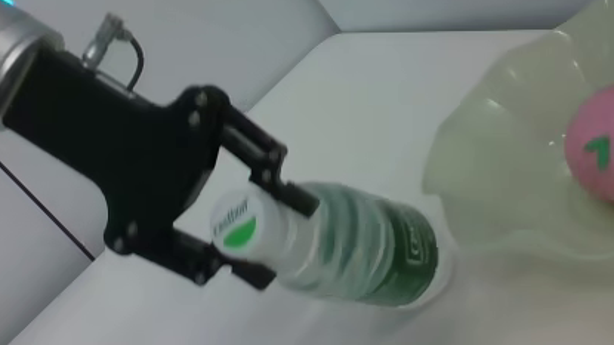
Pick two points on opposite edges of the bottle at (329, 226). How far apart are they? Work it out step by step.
Actual size ≈ 5.7 cm
Opposite edges: (320, 296), (336, 184)
Size in pixels = √((336 - 320)² + (296 - 184)²) = 113 px
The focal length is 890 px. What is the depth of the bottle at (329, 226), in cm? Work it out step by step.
Distance = focal length · actual size / size in pixels = 890 · 5.7 / 113 = 44.9 cm
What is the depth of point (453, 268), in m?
0.539
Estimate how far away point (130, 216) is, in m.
0.410
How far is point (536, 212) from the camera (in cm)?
51.4
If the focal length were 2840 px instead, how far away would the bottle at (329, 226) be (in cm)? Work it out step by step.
Distance = focal length · actual size / size in pixels = 2840 · 5.7 / 113 = 143.3 cm
